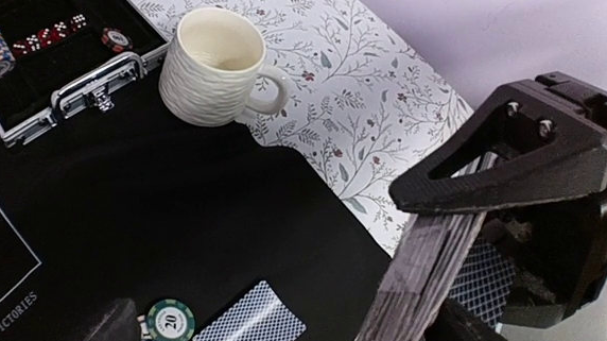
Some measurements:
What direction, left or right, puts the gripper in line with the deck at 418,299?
Right.
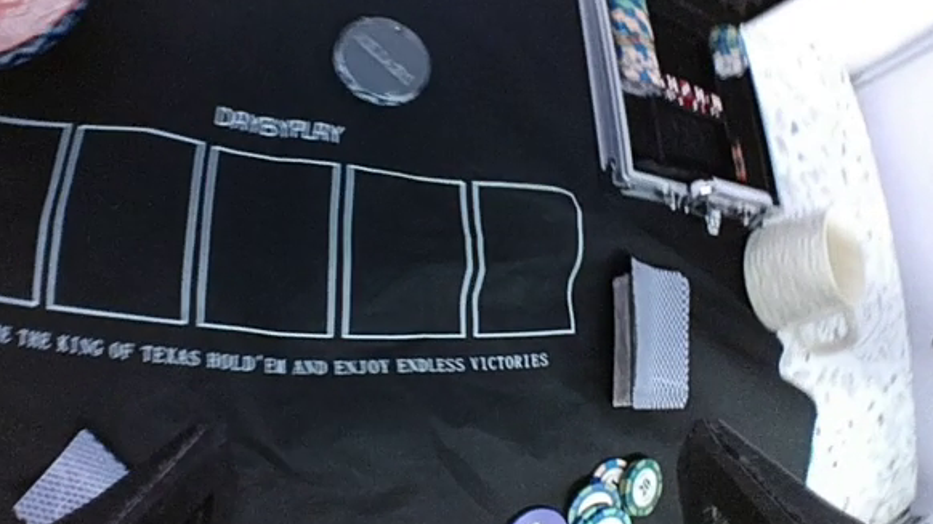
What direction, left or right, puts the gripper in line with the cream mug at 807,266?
Right.
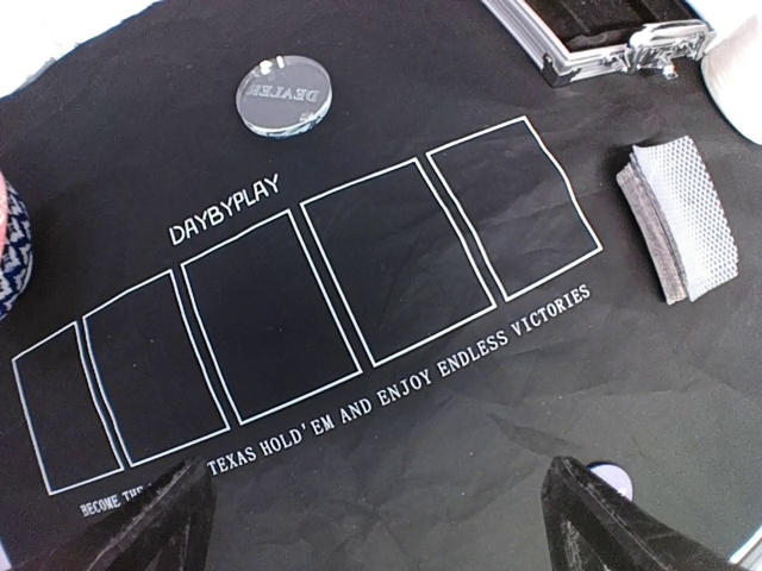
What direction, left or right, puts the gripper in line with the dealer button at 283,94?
Left.
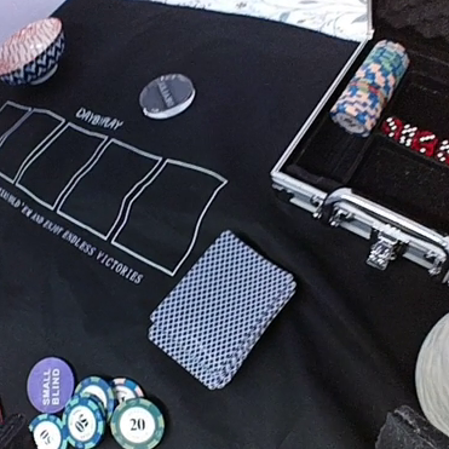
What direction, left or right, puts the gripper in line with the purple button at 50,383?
Left.
